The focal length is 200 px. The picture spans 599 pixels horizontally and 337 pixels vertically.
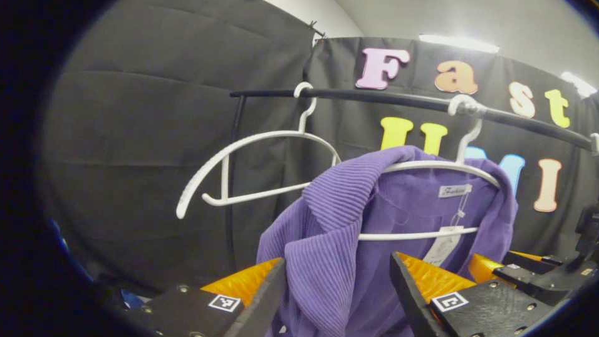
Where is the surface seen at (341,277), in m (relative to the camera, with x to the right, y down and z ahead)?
(0.029, 0.100, 0.137)

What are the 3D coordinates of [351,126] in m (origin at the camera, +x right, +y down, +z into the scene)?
(0.284, -0.265, 1.050)

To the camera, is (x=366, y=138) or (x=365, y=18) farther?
(x=365, y=18)

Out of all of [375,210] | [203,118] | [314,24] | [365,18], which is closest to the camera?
[375,210]

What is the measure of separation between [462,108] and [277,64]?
1128mm

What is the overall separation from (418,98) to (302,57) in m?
1.228

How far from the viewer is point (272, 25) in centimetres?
93.9

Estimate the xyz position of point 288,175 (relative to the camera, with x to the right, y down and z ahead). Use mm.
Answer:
(-64, 43, 1142)

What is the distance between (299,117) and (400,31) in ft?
8.989

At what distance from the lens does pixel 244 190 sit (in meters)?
1.012

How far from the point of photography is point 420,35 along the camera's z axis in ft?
6.601

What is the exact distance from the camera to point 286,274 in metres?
0.144

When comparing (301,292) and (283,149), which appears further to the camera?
(283,149)

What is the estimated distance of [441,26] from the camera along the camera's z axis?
1.551 metres

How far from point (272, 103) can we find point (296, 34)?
2.055 ft

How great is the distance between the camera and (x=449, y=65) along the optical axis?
2.452ft

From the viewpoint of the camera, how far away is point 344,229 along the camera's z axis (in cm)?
13.9

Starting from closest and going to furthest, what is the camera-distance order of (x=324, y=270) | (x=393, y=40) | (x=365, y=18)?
(x=324, y=270), (x=393, y=40), (x=365, y=18)

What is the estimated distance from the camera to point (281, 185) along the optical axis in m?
1.160

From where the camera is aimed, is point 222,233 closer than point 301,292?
No

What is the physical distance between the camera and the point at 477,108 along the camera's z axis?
0.515 feet

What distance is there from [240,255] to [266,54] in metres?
1.308

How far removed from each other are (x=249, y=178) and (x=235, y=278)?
942 mm
